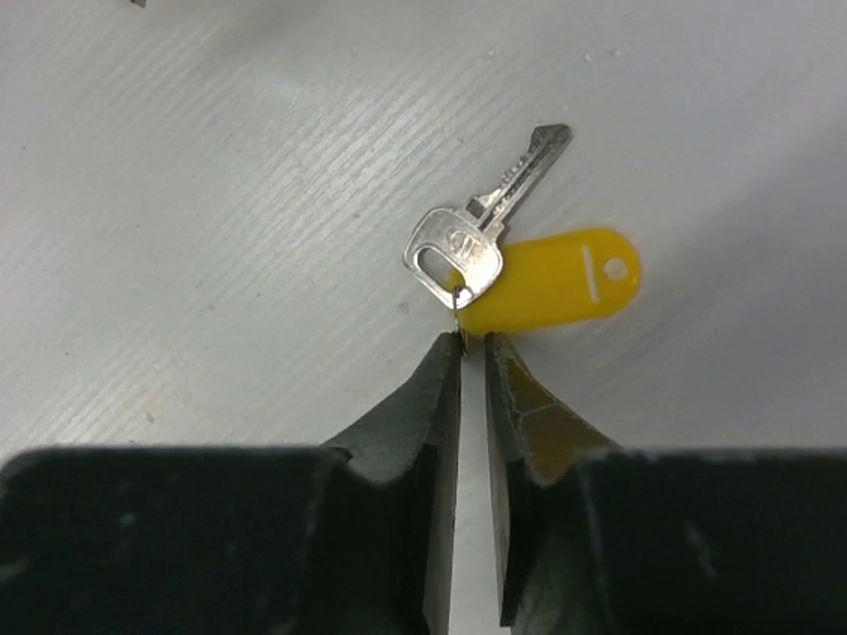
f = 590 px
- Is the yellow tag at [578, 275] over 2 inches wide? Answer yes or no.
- no
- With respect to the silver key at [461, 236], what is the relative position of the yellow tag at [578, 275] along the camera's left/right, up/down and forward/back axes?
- 1.2 inches to the right, 0.4 inches down, 0.1 inches back
